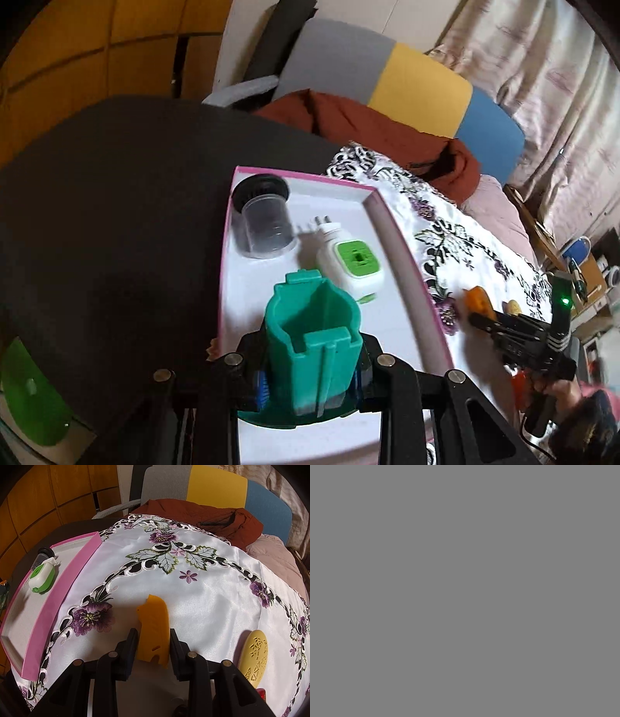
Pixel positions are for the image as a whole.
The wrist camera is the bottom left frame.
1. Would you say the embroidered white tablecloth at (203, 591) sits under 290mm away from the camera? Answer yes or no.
Yes
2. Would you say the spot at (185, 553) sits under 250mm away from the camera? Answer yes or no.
Yes
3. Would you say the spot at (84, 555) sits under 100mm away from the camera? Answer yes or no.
No
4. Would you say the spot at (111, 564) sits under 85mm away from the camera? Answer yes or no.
No
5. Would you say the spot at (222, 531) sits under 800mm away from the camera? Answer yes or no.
Yes
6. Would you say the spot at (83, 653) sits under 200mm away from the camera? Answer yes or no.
Yes
